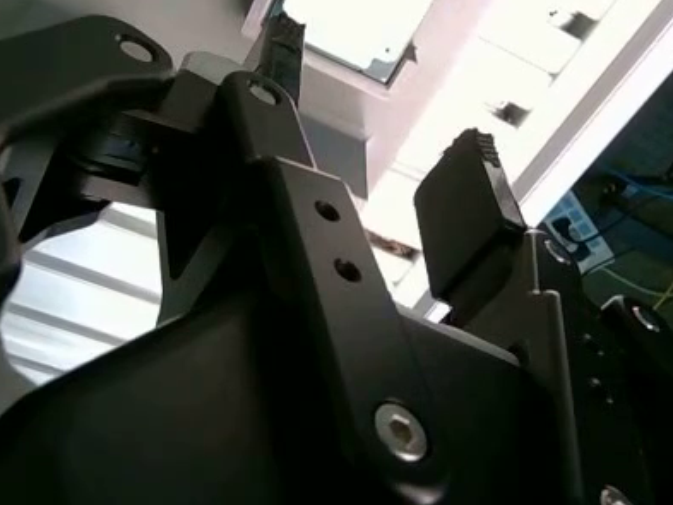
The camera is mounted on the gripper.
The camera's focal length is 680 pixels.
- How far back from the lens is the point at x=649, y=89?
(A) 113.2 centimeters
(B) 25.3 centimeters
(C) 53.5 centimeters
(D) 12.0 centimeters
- B
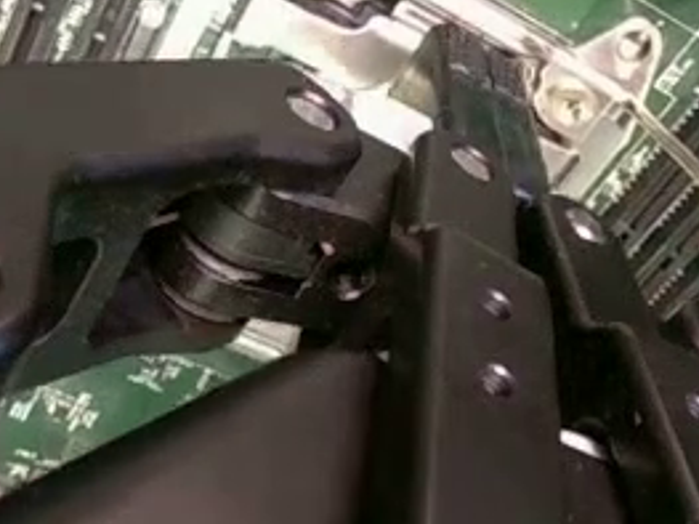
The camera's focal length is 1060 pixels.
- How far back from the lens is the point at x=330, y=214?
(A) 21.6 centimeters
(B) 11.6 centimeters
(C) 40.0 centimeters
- B
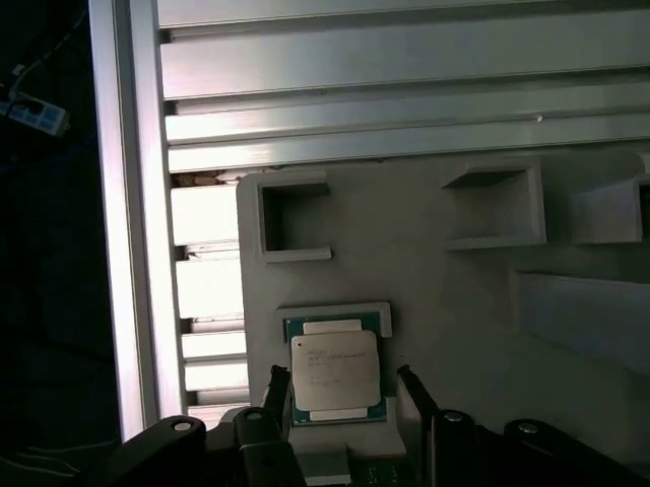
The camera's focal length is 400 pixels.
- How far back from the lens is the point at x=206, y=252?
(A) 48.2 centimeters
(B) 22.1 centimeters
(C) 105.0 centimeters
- B
